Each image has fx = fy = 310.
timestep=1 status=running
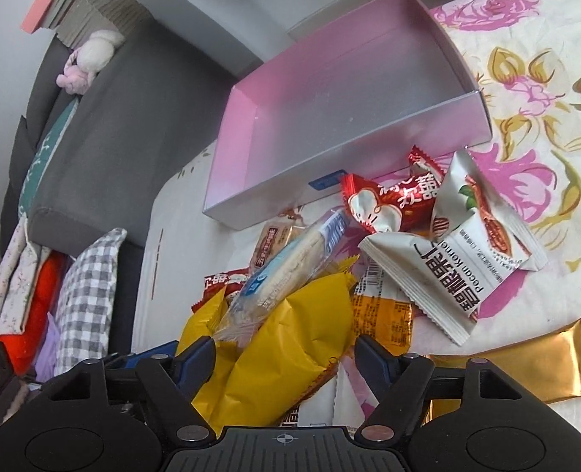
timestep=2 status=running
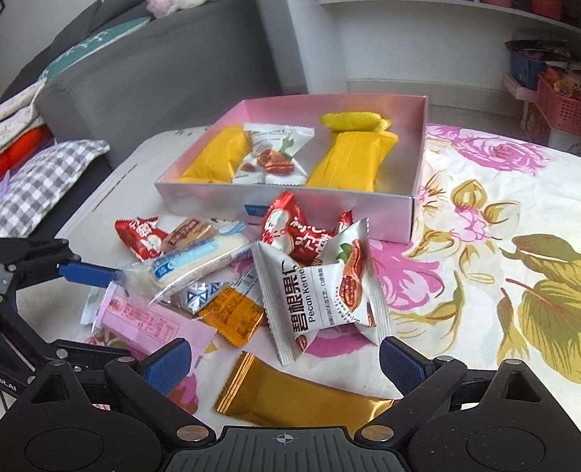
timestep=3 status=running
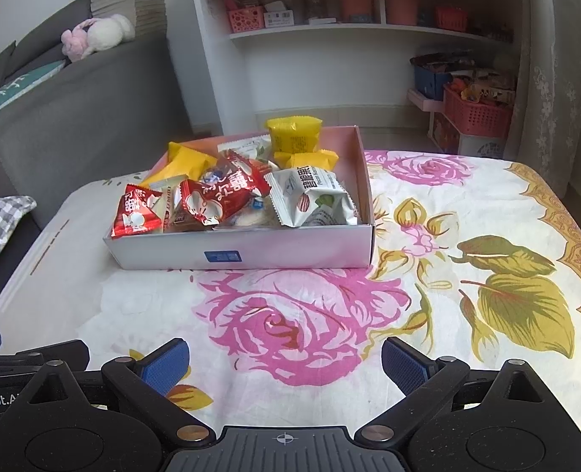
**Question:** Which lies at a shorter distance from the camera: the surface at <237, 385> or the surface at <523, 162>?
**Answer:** the surface at <237, 385>

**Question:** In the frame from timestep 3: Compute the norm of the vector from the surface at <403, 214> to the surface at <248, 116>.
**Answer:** about 91.9 cm

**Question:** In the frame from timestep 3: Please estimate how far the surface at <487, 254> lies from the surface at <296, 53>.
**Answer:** about 105.2 cm

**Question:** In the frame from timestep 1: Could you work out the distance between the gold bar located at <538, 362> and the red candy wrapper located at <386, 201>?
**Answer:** about 12.1 cm

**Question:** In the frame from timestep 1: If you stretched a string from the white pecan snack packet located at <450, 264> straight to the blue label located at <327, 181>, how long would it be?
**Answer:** about 12.6 cm

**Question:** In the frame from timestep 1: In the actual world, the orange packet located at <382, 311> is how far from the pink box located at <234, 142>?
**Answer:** about 25.6 cm

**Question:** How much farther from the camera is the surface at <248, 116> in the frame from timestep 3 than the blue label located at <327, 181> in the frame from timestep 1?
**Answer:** 85.2 cm

